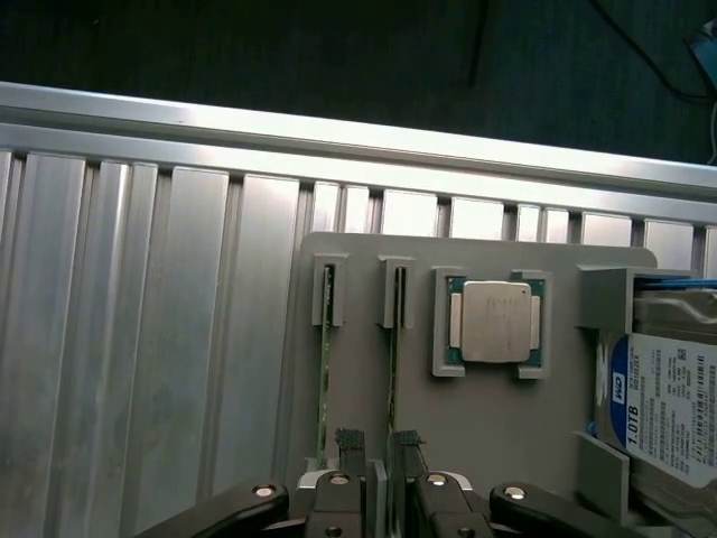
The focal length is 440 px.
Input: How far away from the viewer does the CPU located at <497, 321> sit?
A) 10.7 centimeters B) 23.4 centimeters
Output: B
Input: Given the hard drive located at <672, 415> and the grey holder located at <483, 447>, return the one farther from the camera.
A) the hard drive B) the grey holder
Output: B
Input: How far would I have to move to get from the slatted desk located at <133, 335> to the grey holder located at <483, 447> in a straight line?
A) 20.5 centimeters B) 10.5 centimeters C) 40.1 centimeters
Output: A
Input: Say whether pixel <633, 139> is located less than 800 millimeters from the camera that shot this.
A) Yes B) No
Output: B
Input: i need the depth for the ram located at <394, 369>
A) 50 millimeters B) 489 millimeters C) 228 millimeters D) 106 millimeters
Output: C
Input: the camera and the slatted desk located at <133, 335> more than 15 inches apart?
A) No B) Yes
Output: A
